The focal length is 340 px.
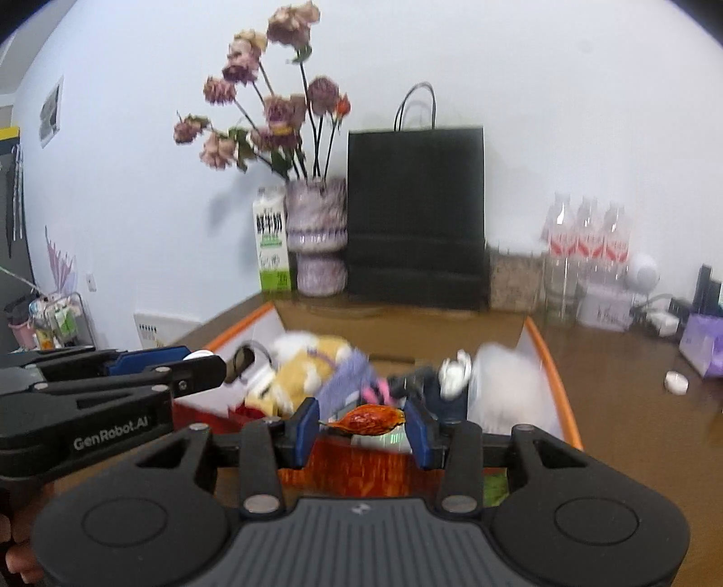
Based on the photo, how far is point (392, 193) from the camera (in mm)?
560

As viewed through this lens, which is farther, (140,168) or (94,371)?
(140,168)

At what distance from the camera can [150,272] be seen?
1008 millimetres

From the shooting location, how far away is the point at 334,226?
627 millimetres

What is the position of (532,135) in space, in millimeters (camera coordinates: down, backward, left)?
(-369, -514, -331)

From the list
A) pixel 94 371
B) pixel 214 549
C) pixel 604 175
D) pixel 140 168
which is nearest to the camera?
pixel 214 549

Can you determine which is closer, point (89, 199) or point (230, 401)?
point (230, 401)

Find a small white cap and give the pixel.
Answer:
(677,383)

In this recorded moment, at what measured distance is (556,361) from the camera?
398 mm

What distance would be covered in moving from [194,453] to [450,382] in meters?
0.236

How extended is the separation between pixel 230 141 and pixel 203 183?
0.340 meters

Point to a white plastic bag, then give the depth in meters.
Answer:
(511, 384), 0.243 meters

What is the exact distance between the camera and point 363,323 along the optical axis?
41.3 cm

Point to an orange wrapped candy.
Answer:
(368,419)

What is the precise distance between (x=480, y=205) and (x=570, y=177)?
234mm

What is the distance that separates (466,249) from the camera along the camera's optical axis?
545 millimetres

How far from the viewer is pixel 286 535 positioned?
47 mm

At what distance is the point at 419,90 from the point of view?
550mm

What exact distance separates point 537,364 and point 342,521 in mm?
275

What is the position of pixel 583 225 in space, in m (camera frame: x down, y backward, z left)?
(-0.192, -0.521, -0.423)
